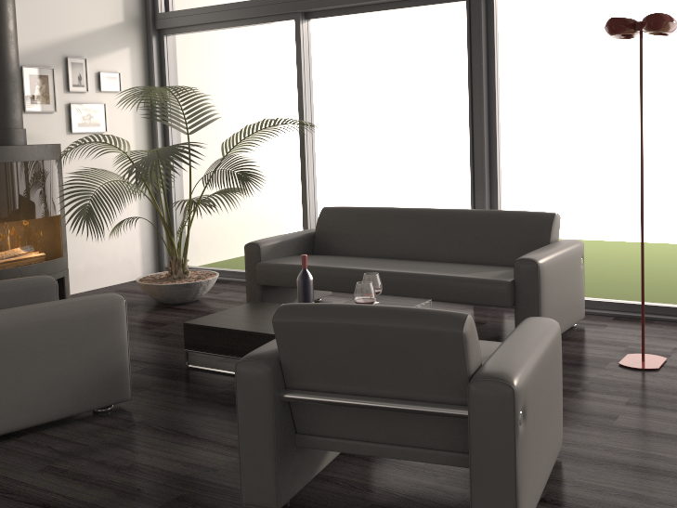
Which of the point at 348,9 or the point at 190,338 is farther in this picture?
the point at 348,9

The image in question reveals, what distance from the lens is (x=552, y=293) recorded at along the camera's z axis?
461 centimetres

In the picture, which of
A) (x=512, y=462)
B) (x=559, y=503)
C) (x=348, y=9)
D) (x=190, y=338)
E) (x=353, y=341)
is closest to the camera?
(x=512, y=462)

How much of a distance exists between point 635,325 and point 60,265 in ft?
12.9

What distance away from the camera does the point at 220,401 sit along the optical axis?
401 centimetres

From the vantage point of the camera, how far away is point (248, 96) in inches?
336

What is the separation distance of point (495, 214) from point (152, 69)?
144 inches

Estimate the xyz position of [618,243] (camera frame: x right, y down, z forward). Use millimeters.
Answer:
(2913, -104, 8432)

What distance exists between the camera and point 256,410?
8.99ft

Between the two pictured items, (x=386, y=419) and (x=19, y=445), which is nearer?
(x=386, y=419)

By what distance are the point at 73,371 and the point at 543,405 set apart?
213cm

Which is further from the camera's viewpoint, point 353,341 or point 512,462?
point 353,341

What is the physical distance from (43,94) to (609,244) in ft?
18.3

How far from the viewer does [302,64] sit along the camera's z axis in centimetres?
653

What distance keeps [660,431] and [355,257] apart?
2.64 metres

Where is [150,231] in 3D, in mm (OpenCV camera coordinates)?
(-1696, -207, 7555)

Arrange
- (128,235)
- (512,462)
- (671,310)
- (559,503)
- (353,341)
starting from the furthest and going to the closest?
(128,235)
(671,310)
(559,503)
(353,341)
(512,462)

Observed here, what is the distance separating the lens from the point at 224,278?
725 centimetres

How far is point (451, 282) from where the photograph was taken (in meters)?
4.69

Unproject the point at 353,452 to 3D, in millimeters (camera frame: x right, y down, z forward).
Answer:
(51, 655, 2780)

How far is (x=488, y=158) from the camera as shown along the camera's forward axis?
5727mm

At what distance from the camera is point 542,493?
287cm

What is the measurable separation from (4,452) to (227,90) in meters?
5.37
